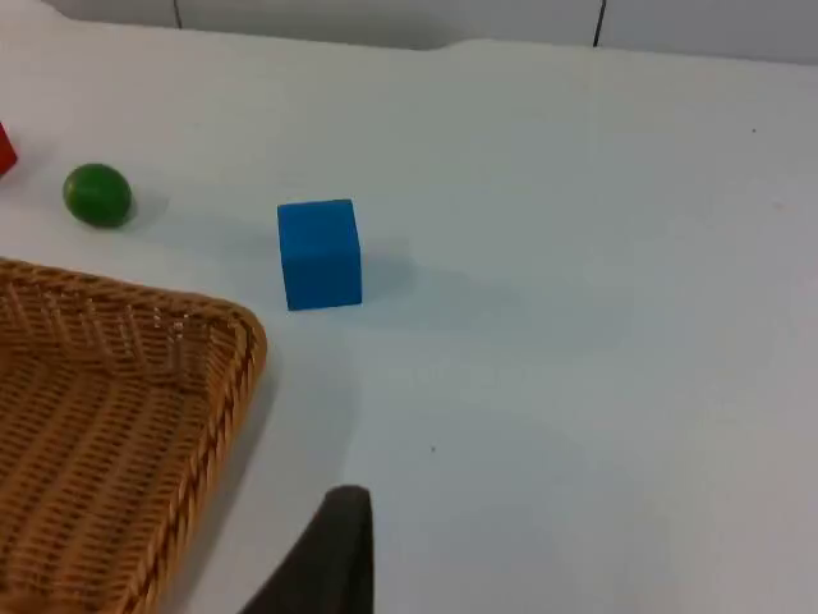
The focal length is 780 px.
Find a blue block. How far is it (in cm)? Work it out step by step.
Pixel: (317, 253)
Edge pixels: (315, 201), (325, 308)
Apparent size = √((325 - 315)² + (308 - 201)²) = 107 px
Physical size ≈ 7.0 cm
Distance from the camera = focal length · physical size / apparent size = 780 · 7.0 / 107 = 51.0 cm
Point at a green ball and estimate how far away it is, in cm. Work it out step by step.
Pixel: (97, 193)
Edge pixels: (98, 163), (98, 227)
Apparent size = 227 - 163 = 64 px
Physical size ≈ 4.3 cm
Distance from the camera = focal length · physical size / apparent size = 780 · 4.3 / 64 = 52.4 cm
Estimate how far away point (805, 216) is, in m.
0.583
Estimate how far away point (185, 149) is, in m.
0.619
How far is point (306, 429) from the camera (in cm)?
45.3
